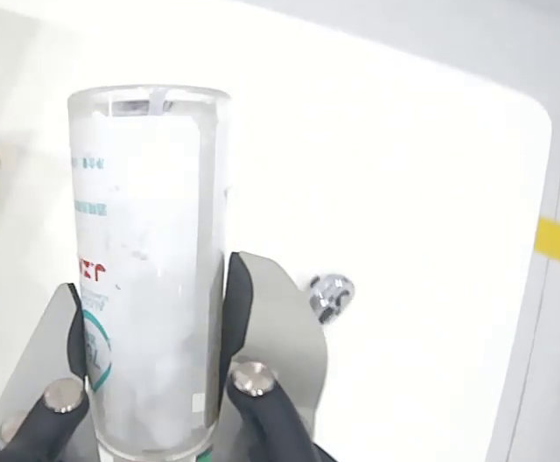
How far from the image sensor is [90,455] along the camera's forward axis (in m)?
0.081

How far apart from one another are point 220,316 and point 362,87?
36.8 cm

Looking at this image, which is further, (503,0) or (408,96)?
(503,0)

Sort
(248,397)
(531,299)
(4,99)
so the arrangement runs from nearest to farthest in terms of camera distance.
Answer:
(248,397) → (4,99) → (531,299)

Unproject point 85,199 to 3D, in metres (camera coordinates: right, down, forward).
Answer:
(-0.047, -0.007, 0.096)

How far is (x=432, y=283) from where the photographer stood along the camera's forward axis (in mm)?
396

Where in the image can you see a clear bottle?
[149,229]

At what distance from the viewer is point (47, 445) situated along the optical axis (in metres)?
0.069

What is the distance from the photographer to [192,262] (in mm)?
101

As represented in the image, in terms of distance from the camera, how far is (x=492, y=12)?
133.6cm

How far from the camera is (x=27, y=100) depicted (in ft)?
1.173

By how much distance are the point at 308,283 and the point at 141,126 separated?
290 mm

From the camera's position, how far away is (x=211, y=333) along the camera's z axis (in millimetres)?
105

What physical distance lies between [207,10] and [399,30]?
96.2 cm

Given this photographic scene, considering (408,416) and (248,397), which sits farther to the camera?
(408,416)

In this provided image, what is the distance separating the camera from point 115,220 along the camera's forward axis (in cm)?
9.5

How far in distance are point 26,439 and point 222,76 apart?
383mm

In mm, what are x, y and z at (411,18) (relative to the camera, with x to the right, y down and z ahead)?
(346, -563, 1268)
